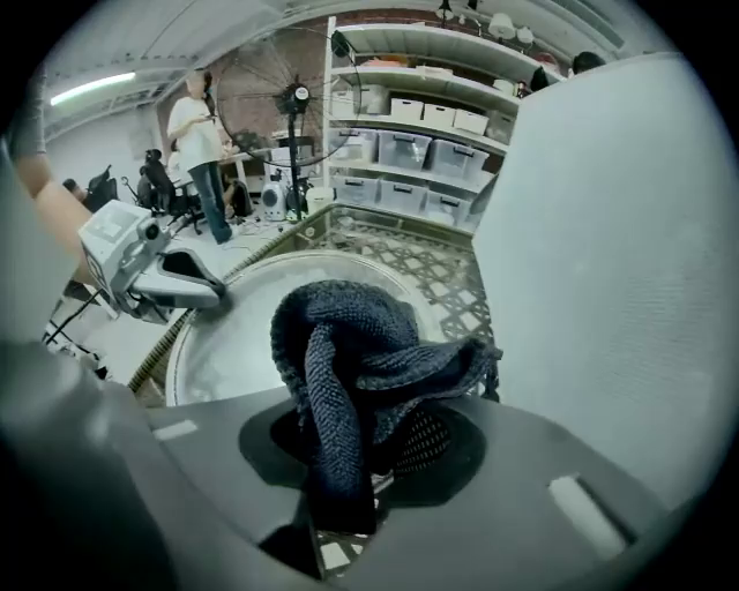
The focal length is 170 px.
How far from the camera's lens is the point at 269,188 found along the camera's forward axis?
1.514m

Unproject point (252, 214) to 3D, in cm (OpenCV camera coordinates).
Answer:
(-146.8, -99.6, 187.7)

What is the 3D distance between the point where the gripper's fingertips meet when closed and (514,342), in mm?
133

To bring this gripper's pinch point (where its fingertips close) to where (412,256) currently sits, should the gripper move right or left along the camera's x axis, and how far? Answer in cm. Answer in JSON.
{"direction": "right", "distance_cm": 8.5}

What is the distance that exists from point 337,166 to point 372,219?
4.776 feet

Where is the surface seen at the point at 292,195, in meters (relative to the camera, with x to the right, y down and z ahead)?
(-0.744, -0.962, 1.528)

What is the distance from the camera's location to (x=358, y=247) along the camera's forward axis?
0.299m

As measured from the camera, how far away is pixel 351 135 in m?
1.145

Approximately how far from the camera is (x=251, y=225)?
1.662 m

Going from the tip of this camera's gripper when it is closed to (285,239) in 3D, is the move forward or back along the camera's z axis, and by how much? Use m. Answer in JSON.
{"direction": "forward", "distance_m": 0.169}

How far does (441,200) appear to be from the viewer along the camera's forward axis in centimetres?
134.9

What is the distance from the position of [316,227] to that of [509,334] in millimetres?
338

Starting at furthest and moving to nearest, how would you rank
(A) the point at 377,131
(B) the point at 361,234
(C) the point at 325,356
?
(A) the point at 377,131
(B) the point at 361,234
(C) the point at 325,356

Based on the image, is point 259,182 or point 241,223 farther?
point 259,182

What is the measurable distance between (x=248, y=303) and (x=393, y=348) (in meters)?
0.180

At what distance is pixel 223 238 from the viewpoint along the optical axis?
55.63 inches

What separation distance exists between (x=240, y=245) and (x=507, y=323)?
6.267 feet

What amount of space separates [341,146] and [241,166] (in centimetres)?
136.5

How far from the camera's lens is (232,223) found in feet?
5.477

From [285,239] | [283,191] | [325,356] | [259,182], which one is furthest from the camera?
[259,182]

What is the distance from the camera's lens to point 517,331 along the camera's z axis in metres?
0.119

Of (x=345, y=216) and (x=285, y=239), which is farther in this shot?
(x=345, y=216)

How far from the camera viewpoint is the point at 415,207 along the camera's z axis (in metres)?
1.546

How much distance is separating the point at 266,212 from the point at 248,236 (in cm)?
35.0

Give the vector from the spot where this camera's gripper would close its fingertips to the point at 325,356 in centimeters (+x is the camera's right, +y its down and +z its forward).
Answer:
(-0.9, -2.9, -4.4)

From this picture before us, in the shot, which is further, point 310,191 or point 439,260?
point 310,191

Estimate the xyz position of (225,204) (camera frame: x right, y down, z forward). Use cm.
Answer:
(-169.8, -104.7, 161.4)
